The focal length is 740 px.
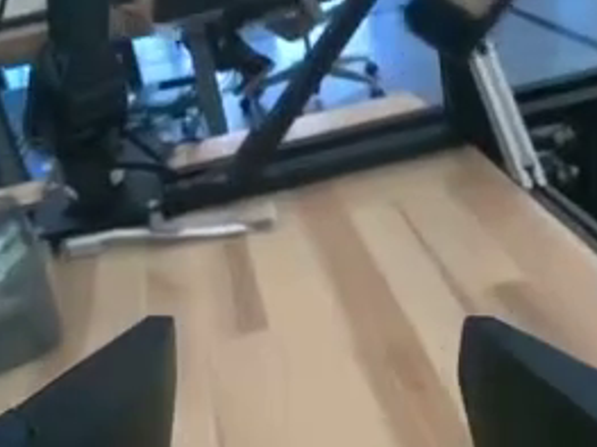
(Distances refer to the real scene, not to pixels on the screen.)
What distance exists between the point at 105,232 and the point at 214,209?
0.102 metres

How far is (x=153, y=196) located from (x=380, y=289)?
263 millimetres

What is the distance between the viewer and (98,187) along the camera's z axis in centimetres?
67.6

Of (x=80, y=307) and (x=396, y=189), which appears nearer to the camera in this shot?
(x=80, y=307)

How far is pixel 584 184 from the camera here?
2.460ft

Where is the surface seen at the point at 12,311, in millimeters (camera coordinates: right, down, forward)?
(-203, 63, 512)

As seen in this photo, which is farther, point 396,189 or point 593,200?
point 593,200

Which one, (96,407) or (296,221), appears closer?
(96,407)

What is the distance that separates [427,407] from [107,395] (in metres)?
0.362

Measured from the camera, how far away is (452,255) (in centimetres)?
55.0

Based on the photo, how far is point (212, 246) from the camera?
632 mm

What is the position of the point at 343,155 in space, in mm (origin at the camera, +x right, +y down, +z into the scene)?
(43, -65, 709)

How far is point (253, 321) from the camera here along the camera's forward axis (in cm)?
51.8

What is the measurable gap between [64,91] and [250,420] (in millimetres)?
332

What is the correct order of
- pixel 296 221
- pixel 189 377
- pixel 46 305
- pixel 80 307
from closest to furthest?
1. pixel 189 377
2. pixel 46 305
3. pixel 80 307
4. pixel 296 221

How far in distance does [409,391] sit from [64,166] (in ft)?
1.303

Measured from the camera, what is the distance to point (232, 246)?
0.625 metres

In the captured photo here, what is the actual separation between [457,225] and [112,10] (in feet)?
1.069

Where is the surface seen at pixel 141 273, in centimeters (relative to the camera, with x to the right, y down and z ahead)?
(-13.1, 4.2, 60.8)

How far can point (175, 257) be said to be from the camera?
2.042 feet

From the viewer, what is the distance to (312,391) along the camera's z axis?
17.46 inches

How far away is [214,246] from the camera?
2.070 ft

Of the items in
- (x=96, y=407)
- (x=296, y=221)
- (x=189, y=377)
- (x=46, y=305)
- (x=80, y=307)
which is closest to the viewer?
(x=96, y=407)
